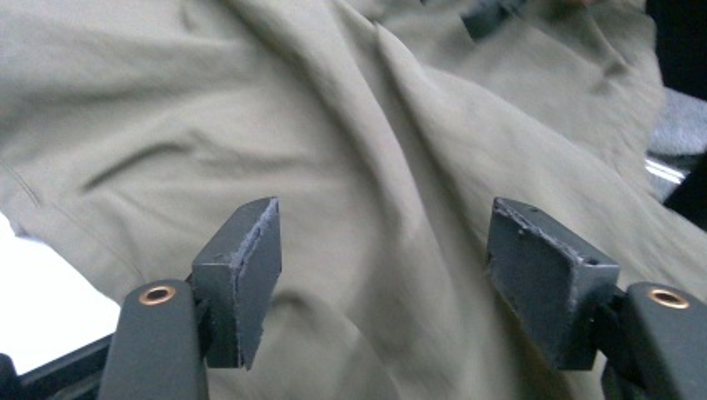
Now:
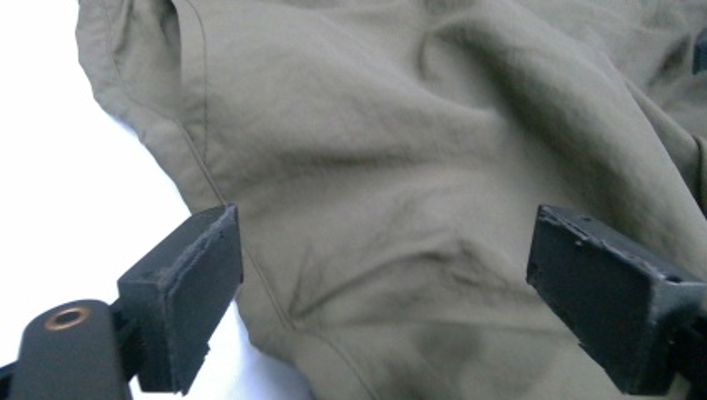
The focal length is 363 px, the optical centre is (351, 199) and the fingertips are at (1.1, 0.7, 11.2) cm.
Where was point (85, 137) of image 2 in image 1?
out of view
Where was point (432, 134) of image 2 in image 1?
[178, 64]
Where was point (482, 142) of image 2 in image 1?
[231, 63]
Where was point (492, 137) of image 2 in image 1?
[240, 58]
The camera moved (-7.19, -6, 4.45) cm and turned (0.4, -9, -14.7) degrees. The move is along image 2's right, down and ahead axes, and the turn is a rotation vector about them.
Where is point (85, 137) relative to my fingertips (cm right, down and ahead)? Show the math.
Same point in image 1: out of view, so can't triangulate
Depth: about 16.0 cm
Right of the camera: about -11.9 cm
Down from the camera: about -2.8 cm
From the fingertips = (right, down, depth) - fingertips = (-11.9, -2.8, 16.0) - (1.1, 0.7, 11.2) = (-13.0, -3.5, 4.8) cm
Between the fingers? no
